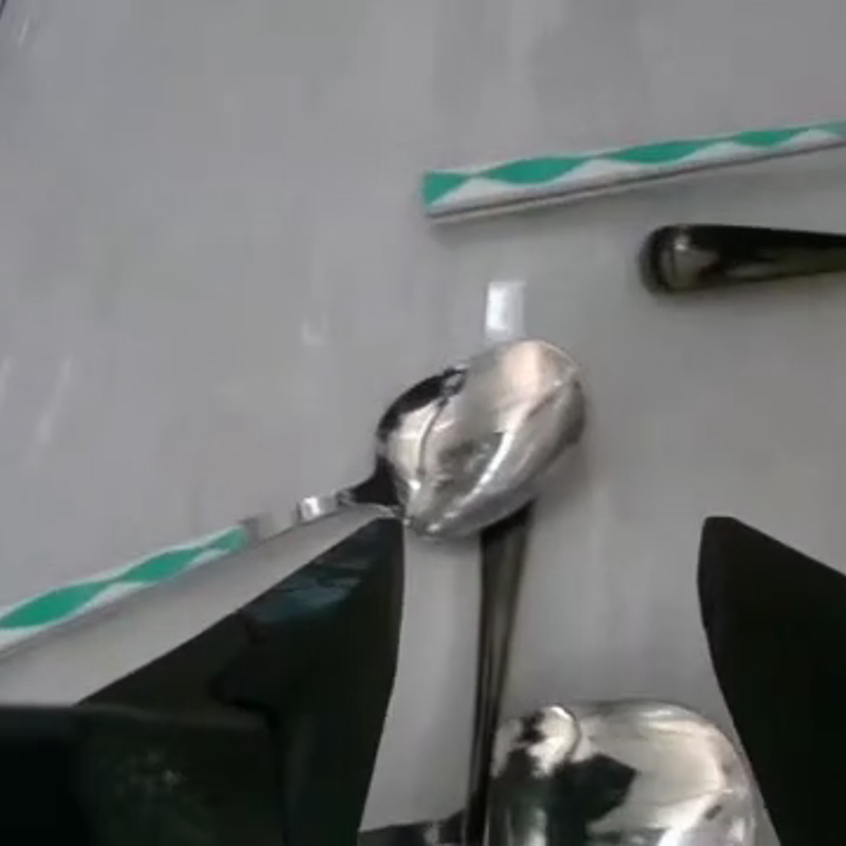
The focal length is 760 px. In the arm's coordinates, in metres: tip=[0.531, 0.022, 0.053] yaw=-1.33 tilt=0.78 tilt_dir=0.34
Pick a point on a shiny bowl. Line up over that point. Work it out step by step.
Shiny bowl: at (623, 764)
Spot straight below the gripper: (552, 622)
Error right in the picture: about 0.011 m
Error up in the picture: about -0.026 m
Picture right, in the arm's axes = (cos(yaw), sin(yaw)) = (cos(-1.33), sin(-1.33)) = (0.238, -0.971)
Picture up, in the arm's axes = (-sin(yaw), cos(yaw)) = (0.971, 0.238)
Move = error right * picture right + error up * picture up = 0.011 * (0.238, -0.971) + (-0.026) * (0.971, 0.238) = (-0.023, -0.017) m
Goal = tip + move = (0.531, 0.022) + (-0.023, -0.017) = (0.508, 0.005) m
Length of the move = sqrt((-0.023)^2 + (-0.017)^2) = 0.029 m
Lined up already (within 0.02 m)? 0.029 >= 0.02, so no
